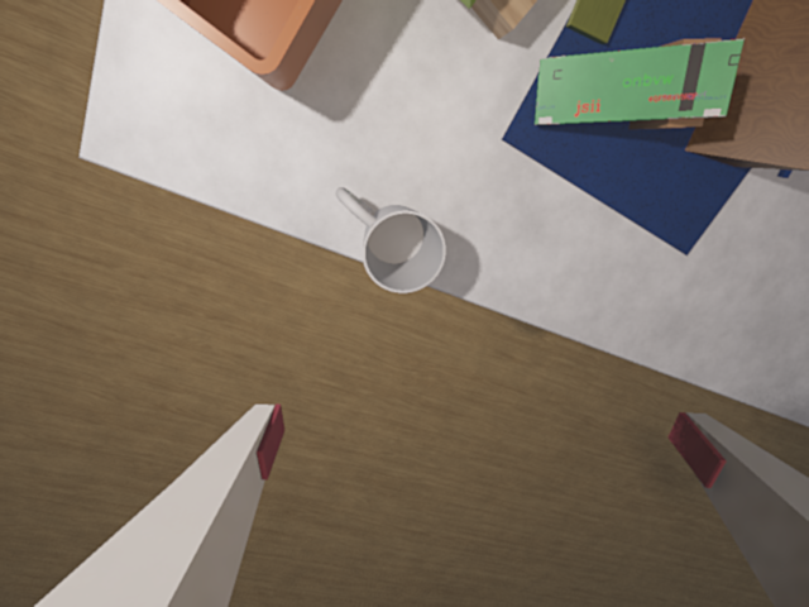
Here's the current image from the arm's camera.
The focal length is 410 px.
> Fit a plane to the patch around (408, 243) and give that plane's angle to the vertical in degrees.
90
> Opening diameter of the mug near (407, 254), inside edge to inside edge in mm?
66
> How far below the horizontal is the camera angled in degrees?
68
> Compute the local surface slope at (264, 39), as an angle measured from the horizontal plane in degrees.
0
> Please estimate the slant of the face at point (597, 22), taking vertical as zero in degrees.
90
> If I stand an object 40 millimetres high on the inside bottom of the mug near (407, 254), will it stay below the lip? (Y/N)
Y
